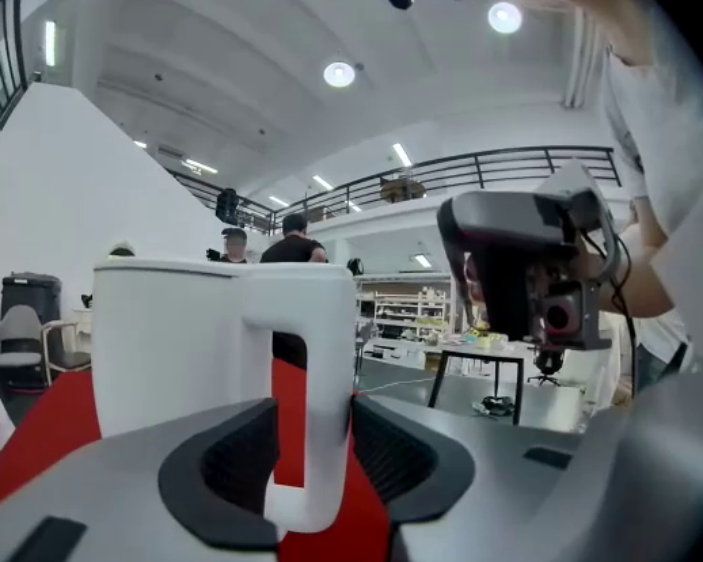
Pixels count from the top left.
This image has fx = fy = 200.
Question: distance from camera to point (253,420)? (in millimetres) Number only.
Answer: 69

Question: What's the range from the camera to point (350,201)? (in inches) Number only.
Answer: 166.6

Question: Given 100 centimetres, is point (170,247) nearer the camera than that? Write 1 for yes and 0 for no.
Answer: 0

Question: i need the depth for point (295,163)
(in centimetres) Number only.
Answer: 463.2

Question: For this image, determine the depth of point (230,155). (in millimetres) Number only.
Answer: 4253

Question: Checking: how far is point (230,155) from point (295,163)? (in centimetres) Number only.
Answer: 168.7

